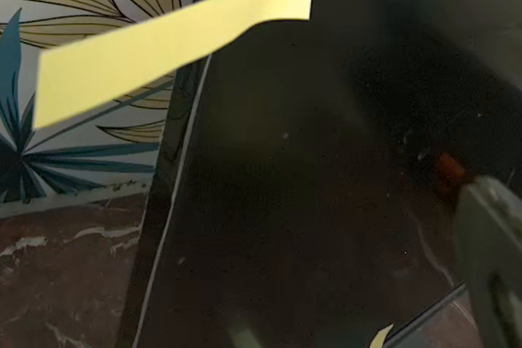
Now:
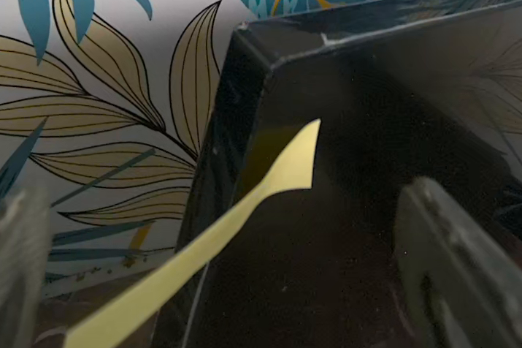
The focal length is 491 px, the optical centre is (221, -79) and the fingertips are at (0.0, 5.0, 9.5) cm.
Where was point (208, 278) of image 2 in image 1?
[202, 120]
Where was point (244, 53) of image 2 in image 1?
out of view
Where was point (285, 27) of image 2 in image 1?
out of view
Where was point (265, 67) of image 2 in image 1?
out of view
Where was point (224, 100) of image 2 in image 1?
out of view
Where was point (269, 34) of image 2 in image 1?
out of view
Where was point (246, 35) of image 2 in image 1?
out of view
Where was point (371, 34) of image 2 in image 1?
out of view
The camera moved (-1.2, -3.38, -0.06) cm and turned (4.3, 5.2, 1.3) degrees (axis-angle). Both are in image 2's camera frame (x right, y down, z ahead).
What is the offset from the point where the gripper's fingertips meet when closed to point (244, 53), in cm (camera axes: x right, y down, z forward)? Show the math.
Same point in image 1: out of view, so can't triangulate
Depth by eye: about 11.6 cm
Right of the camera: about 0.5 cm
Down from the camera: about 2.9 cm
Offset = (right, down, depth) - fingertips = (0.5, 2.9, 11.6) - (0.0, 5.0, 9.5) = (0.5, -2.1, 2.1) cm
If I closed now, would that point be between the fingertips? no
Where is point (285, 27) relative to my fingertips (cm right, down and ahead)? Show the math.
Same point in image 1: out of view, so can't triangulate
Depth by eye: about 12.2 cm
Right of the camera = (x - centre x) * depth / focal length = (285 - 221) * 12.2 / 491 = 1.6 cm
Down from the camera = (y - centre y) * depth / focal length = (27 - (-79)) * 12.2 / 491 = 2.6 cm
Offset = (right, down, depth) - fingertips = (1.6, 2.6, 12.2) - (0.0, 5.0, 9.5) = (1.6, -2.4, 2.7) cm
If I closed now, would that point be between the fingertips? no
